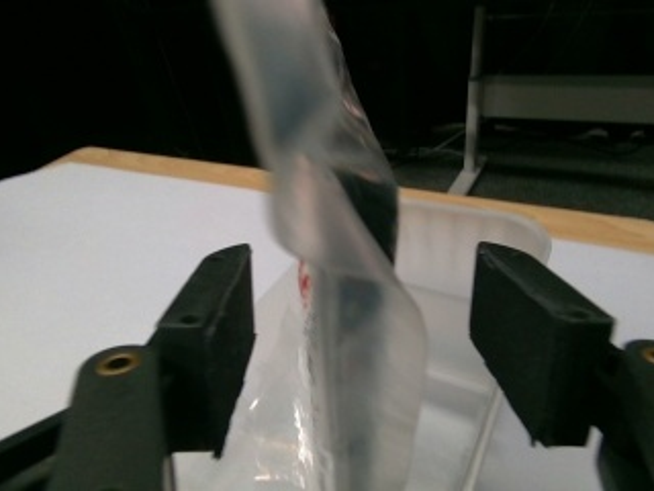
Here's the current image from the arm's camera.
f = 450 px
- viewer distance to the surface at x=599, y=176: 160 cm
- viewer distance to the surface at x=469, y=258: 25 cm
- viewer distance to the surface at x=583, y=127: 181 cm
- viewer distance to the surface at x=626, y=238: 37 cm
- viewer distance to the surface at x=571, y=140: 184 cm
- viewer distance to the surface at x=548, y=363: 7 cm
